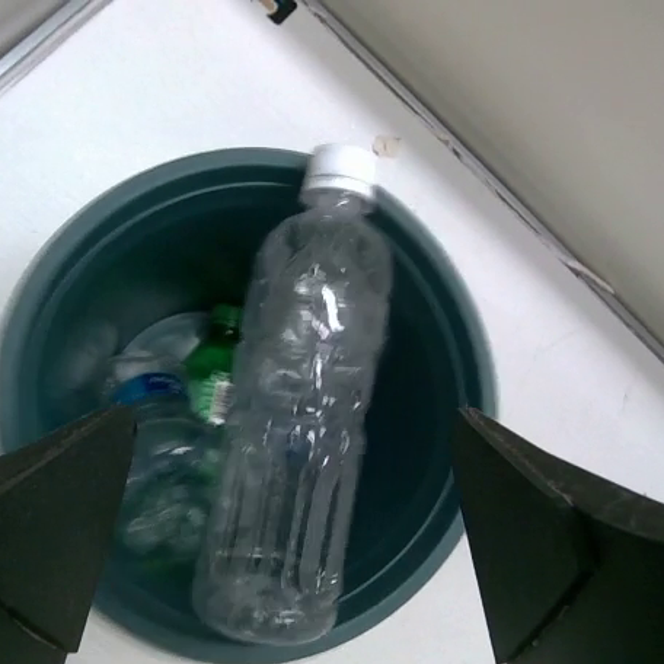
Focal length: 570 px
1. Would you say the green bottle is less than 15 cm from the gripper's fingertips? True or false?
false
